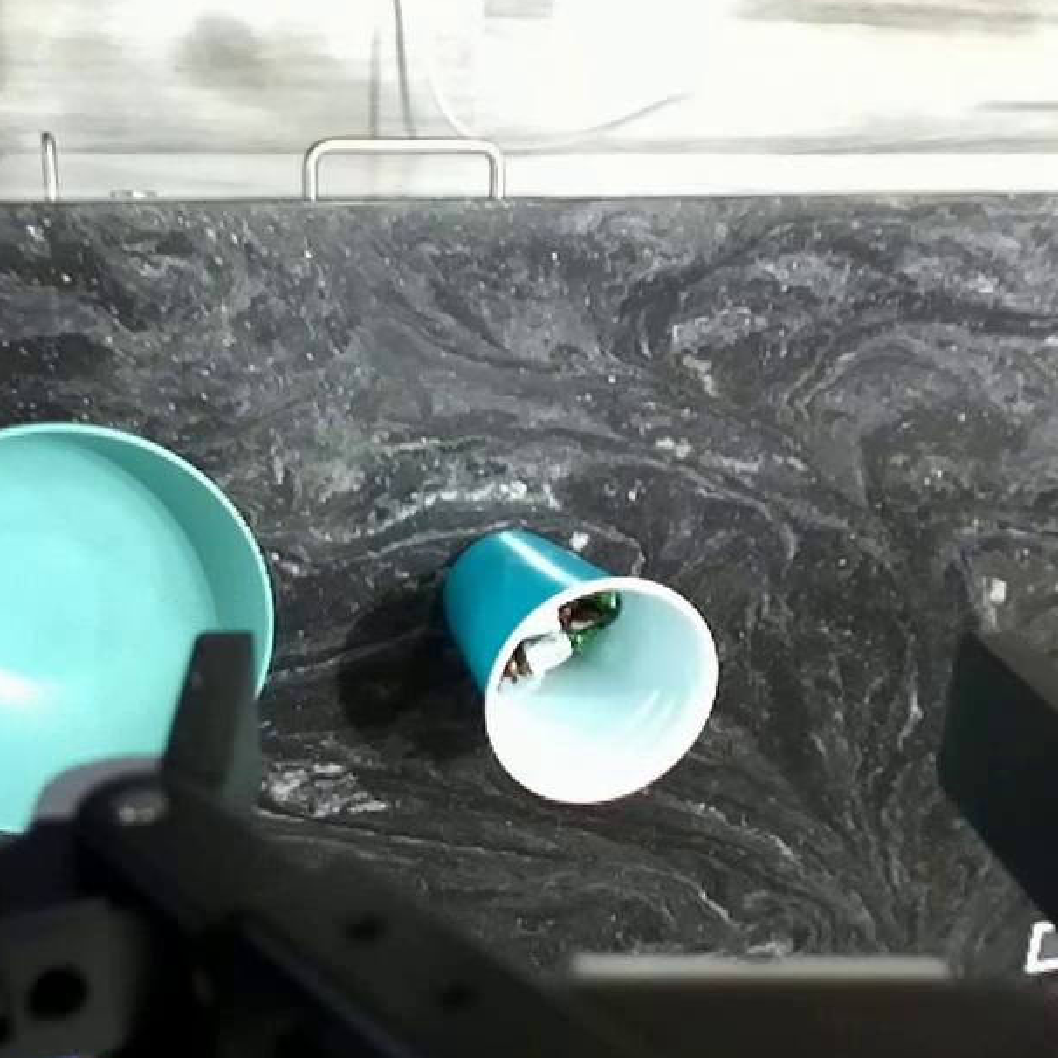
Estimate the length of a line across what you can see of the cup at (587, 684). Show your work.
True span ≈ 11.1 cm
Endpoints: (451, 631), (700, 729)
Span in pixels = sqrt((700 - 451)^2 + (729 - 631)^2) = 268 px
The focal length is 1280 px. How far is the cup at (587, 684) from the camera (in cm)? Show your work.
Distance = focal length * true span / span in pixels = 1280 * 11.1 / 268 = 53.0 cm
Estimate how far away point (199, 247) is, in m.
0.527
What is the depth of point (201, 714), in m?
0.134
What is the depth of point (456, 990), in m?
0.085
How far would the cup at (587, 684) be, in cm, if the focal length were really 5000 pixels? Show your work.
Distance = focal length * true span / span in pixels = 5000 * 11.1 / 268 = 207.1 cm
